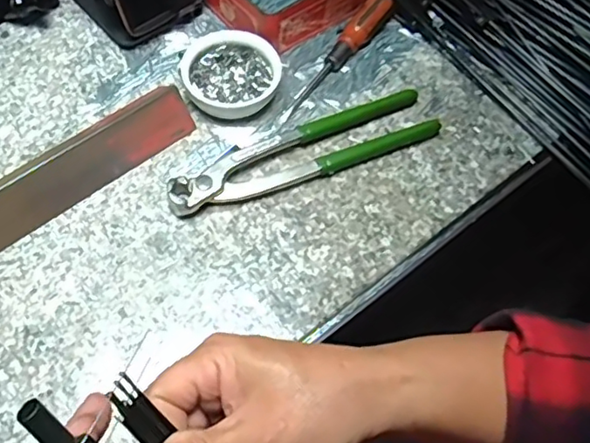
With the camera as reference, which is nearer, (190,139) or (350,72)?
(190,139)

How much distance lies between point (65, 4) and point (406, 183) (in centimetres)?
32.2

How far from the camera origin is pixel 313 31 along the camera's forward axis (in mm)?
487

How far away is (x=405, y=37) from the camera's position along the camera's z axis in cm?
49.5

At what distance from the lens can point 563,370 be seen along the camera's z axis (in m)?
0.318

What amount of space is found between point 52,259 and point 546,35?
0.401m

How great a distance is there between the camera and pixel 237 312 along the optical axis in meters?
0.369

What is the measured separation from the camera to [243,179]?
1.348 feet

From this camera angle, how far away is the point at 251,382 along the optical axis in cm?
28.1

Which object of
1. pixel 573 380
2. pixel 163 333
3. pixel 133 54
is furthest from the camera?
pixel 133 54

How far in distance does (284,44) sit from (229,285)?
20.6cm

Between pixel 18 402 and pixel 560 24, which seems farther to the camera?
pixel 560 24

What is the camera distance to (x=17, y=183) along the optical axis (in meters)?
0.368

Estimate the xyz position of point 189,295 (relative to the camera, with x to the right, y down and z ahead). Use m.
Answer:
(-0.066, 0.045, 0.371)

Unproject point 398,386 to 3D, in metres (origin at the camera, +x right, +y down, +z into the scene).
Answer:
(0.045, 0.074, 0.294)

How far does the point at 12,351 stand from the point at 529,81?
0.408 m

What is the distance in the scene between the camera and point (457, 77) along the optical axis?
48.0 cm

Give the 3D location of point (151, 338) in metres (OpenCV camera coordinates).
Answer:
(-0.086, 0.069, 0.356)

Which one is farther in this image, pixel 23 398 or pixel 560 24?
pixel 560 24

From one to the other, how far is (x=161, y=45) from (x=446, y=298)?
1.162 ft

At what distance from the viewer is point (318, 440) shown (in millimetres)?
274

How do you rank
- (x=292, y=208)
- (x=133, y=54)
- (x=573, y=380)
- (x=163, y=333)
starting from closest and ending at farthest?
(x=573, y=380)
(x=163, y=333)
(x=292, y=208)
(x=133, y=54)
